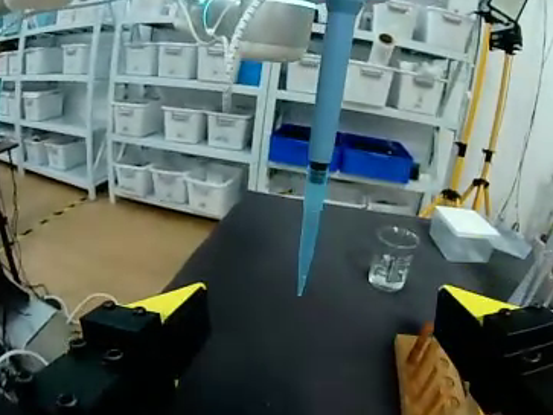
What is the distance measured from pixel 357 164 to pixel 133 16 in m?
1.839

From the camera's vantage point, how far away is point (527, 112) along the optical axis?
74.33 inches

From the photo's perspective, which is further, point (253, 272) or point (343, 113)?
point (343, 113)

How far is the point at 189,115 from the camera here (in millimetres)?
1965

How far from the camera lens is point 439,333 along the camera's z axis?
0.103 m

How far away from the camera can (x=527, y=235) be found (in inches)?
88.59

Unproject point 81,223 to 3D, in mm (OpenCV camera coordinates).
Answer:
(-1385, 142, 1971)

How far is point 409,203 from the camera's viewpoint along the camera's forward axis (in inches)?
88.13

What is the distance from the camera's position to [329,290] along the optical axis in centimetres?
45.0

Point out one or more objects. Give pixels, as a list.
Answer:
- beaker [392,257]

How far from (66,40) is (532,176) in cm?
454.0

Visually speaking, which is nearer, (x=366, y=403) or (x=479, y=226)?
(x=366, y=403)

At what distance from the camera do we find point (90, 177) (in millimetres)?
2276

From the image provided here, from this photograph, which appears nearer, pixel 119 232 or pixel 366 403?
pixel 366 403

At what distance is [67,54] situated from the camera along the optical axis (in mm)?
1942

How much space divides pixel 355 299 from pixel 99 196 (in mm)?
2546

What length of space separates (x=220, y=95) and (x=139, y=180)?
2.865ft

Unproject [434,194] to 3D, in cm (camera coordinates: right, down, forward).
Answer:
(107.3, -7.5, 200.2)
